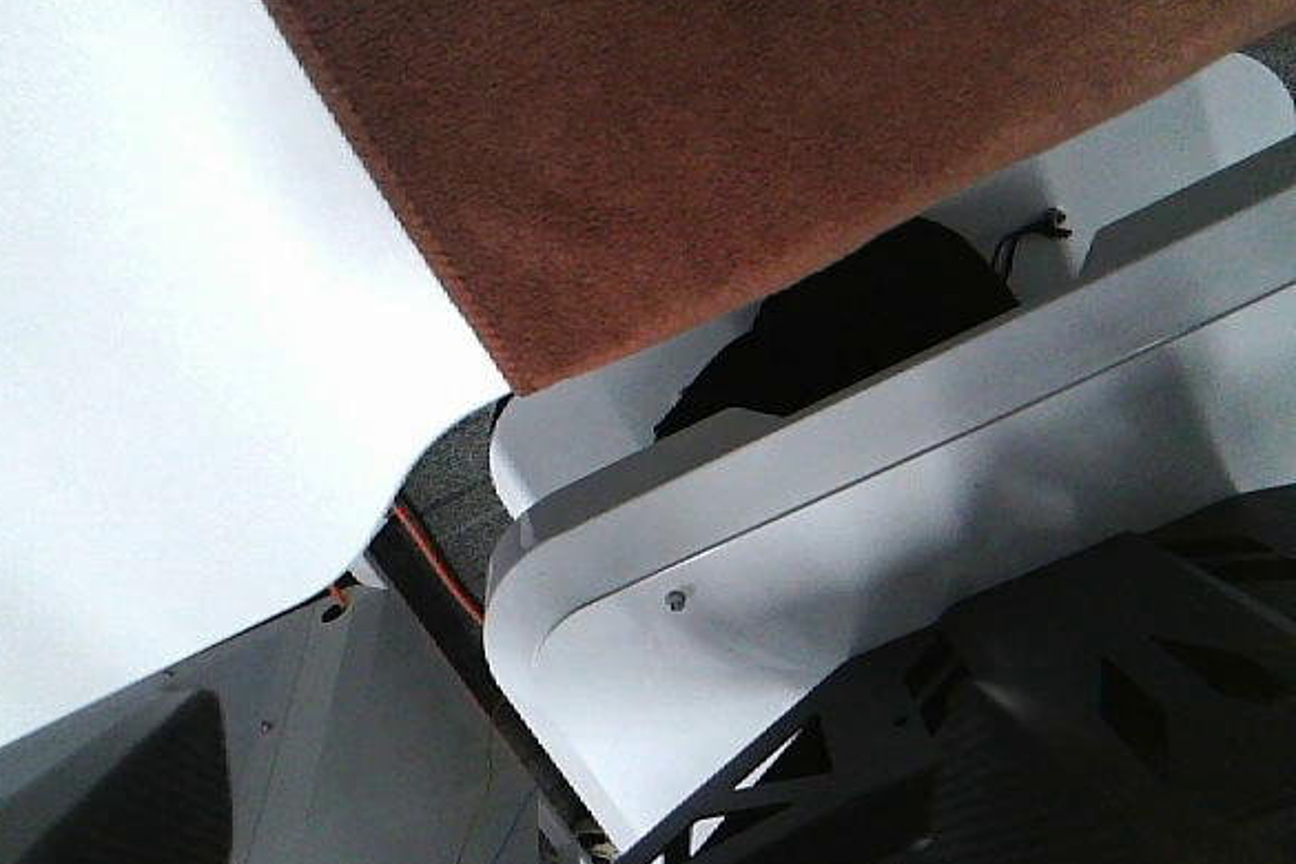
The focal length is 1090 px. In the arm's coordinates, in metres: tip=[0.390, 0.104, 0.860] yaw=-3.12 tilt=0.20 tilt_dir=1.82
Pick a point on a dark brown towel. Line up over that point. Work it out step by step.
Dark brown towel: at (614, 169)
Going straight down, the gripper lands at: (548, 312)
Gap right in the image ~ 0.014 m
Gap up in the image ~ 0.029 m
Image right, in the arm's axes = (cos(yaw), sin(yaw)) = (cos(-3.12), sin(-3.12)) = (-1.000, -0.022)
Image up, in the arm's axes = (-sin(yaw), cos(yaw)) = (0.022, -1.000)
Move = gap right * image right + gap up * image up = 0.014 * (-1.000, -0.022) + 0.029 * (0.022, -1.000) = (-0.013, -0.029) m
Goal = tip + move = (0.390, 0.104) + (-0.013, -0.029) = (0.377, 0.075) m
Length of the move = sqrt((-0.013)**2 + (-0.029)**2) = 0.032 m
Lined up before moving (within 0.02 m)? 0.032 >= 0.02, so no
